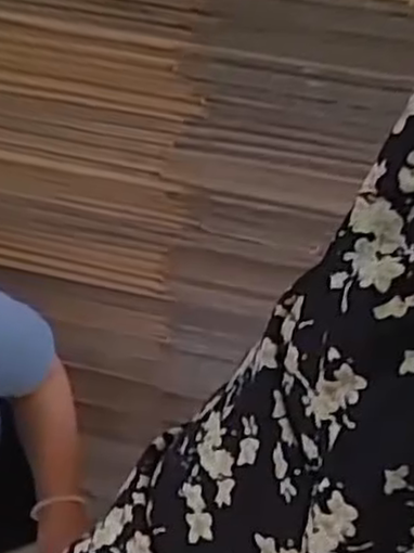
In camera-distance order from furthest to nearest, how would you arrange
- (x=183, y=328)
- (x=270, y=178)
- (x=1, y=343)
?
1. (x=183, y=328)
2. (x=1, y=343)
3. (x=270, y=178)

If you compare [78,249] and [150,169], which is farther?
[78,249]

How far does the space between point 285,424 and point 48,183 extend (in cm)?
49.4

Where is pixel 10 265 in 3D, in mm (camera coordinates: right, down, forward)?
(-214, -13, 845)

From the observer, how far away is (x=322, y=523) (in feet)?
0.767

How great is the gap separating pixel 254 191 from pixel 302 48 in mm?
147

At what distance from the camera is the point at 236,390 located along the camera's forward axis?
0.302 meters

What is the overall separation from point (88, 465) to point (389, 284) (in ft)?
4.185

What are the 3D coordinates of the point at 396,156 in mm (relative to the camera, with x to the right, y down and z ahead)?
(52, -33, 233)

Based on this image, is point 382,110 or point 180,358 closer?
point 382,110

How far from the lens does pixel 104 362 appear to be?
100.9 cm

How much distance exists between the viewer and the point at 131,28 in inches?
21.56

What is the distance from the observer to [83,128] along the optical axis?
0.643 meters

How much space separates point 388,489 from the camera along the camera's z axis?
224 mm

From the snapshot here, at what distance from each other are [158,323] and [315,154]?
34.9 cm

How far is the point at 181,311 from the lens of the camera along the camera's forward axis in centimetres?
85.7

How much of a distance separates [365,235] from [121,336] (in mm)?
721

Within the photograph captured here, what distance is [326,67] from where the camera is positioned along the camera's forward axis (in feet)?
1.764

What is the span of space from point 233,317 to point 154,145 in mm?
249

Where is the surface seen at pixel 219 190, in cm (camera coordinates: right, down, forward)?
(0.9, -7.0, 66.1)

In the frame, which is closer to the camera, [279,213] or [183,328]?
[279,213]

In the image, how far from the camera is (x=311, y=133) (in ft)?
1.976

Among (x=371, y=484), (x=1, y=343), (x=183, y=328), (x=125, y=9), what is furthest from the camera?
(x=183, y=328)
